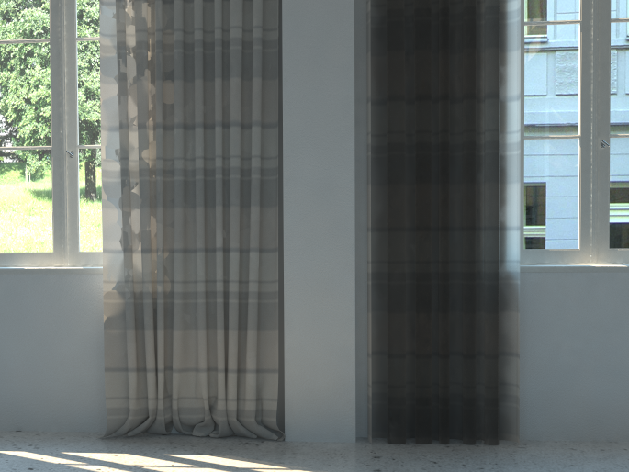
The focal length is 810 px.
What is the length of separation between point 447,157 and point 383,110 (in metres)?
0.43

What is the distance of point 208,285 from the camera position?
4365 mm

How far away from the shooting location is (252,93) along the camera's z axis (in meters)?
4.32

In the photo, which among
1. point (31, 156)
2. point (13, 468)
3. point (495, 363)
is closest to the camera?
point (13, 468)

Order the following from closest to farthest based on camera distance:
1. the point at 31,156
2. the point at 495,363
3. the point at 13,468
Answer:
1. the point at 13,468
2. the point at 495,363
3. the point at 31,156

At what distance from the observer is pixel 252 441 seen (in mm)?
4269

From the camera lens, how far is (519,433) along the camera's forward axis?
423 cm

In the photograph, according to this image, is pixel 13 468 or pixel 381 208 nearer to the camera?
pixel 13 468

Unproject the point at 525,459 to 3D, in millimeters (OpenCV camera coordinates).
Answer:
(1014, 1079, 3971)

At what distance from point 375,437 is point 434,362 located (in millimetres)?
516

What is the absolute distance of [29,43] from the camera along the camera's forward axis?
4.57 meters

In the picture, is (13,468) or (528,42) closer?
(13,468)

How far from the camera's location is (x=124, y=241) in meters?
4.31

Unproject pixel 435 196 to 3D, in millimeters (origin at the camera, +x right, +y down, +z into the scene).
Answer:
(632, -207, 4344)

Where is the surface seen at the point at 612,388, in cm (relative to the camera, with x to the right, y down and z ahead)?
(155, 80, 435)

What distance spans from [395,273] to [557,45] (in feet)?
4.92

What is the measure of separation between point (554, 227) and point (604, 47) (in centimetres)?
98

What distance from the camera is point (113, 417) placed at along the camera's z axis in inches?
168

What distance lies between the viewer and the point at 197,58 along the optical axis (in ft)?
14.2

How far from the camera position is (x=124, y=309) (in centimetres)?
436

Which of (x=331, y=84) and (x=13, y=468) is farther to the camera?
(x=331, y=84)

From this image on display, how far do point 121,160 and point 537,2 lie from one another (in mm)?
2369

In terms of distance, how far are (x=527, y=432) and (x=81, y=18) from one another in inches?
131
